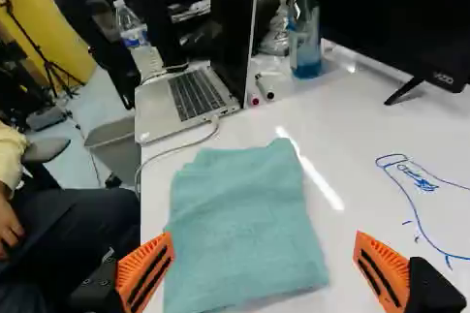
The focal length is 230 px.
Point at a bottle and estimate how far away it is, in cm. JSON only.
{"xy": [303, 13], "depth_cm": 46.7}
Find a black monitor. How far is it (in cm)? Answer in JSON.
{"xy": [411, 8], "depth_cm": 34.2}
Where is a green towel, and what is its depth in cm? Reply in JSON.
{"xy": [243, 235], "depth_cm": 25.1}
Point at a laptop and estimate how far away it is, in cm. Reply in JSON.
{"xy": [174, 105], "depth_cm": 53.9}
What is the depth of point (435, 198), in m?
0.267
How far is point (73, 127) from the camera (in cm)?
241.1
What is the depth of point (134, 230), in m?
0.647
